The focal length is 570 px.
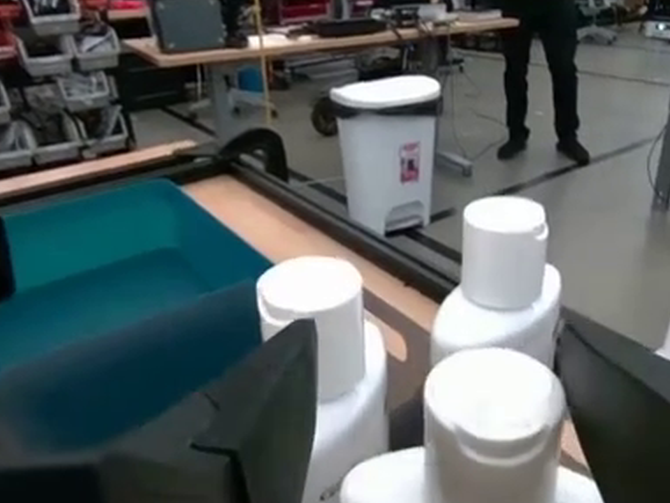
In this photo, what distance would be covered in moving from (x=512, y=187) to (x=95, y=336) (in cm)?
272.7

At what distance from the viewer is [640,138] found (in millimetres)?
3348

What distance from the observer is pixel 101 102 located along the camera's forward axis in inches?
85.01

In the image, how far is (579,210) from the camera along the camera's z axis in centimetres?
252.9

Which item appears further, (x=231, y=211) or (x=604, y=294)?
(x=604, y=294)

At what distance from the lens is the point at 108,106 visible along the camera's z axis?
2.19 meters

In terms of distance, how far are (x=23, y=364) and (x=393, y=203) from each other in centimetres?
212.2

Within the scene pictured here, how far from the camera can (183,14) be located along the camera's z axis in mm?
2219

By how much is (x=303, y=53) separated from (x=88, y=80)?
0.81m

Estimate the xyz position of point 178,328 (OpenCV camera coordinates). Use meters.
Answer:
(-0.089, 0.044, 0.341)

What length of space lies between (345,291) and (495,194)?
2.76 m

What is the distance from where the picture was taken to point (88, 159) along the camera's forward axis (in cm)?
221.8

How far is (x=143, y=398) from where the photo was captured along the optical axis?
34.6 cm

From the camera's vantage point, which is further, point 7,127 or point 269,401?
point 7,127

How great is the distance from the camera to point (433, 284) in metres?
0.46

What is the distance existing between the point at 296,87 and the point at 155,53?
2474 millimetres

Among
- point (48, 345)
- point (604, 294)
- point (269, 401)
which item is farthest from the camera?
point (604, 294)

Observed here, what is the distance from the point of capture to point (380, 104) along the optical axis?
2.13 meters

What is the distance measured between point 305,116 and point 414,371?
12.543ft

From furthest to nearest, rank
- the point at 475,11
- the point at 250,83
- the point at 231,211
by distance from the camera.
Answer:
1. the point at 250,83
2. the point at 475,11
3. the point at 231,211

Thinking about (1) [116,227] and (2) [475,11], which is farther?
(2) [475,11]

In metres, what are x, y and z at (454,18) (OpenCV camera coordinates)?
(0.588, -1.140, 2.722)

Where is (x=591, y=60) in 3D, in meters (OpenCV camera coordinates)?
(2.393, -1.780, 5.049)
